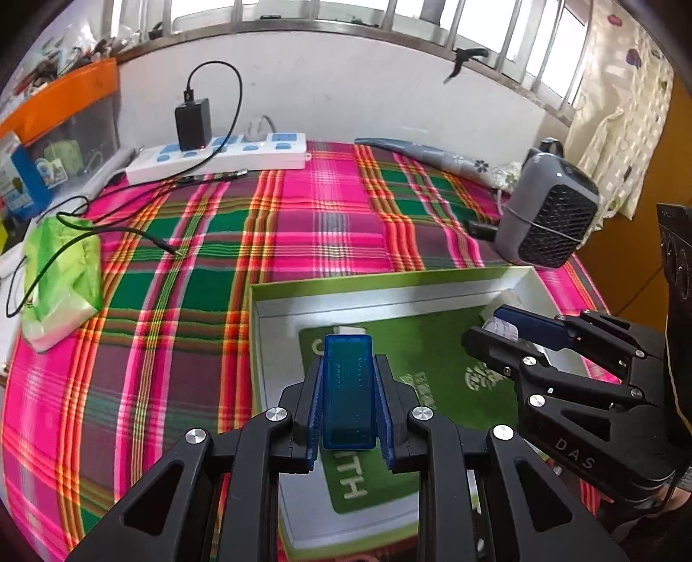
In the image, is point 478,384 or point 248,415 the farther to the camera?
point 478,384

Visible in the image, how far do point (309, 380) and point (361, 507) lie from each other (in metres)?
0.085

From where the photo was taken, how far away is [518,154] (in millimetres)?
541

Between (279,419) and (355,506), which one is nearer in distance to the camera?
(279,419)

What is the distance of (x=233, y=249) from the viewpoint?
20.7 centimetres

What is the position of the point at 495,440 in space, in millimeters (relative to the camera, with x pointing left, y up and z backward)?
(-45, -44, -61)

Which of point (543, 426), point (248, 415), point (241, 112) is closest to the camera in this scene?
point (543, 426)

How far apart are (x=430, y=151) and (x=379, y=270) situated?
26.8 centimetres

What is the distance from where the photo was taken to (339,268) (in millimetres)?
213

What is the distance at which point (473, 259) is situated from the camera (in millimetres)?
251

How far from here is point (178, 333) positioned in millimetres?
155

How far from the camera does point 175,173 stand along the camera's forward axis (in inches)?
10.35

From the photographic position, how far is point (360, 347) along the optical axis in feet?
0.388

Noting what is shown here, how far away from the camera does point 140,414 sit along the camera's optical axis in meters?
0.117

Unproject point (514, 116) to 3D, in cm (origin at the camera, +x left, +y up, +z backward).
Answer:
(-42.3, 44.2, -45.2)

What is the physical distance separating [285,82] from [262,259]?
40.1 centimetres

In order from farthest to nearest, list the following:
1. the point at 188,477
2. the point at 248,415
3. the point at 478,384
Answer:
the point at 478,384 > the point at 248,415 > the point at 188,477

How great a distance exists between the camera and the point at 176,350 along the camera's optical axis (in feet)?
0.485

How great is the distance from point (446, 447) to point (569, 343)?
0.389 ft

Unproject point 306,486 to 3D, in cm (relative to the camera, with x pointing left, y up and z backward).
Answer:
(2.0, -10.3, -11.4)

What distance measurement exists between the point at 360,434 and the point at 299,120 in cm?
53.1

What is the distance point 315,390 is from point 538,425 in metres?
0.088
